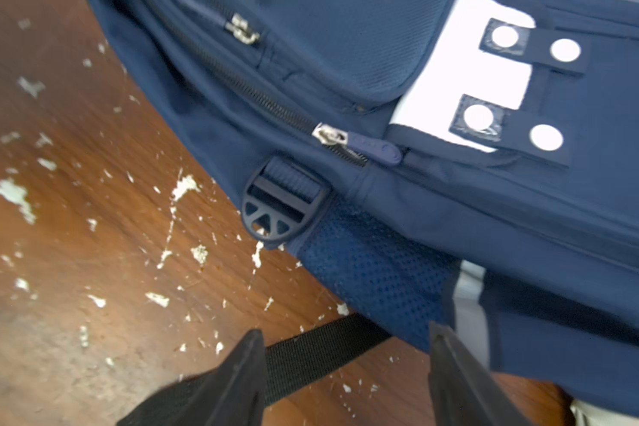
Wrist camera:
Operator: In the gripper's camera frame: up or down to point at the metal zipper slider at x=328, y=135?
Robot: up
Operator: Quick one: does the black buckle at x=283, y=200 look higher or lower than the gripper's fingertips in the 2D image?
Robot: higher
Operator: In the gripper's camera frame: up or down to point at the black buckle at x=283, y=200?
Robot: up
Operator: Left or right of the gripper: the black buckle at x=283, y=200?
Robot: left
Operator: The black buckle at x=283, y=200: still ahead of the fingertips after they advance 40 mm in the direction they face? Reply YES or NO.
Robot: YES
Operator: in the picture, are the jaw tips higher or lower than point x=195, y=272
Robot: lower
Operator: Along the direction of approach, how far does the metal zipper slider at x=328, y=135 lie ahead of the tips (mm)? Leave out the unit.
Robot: 77
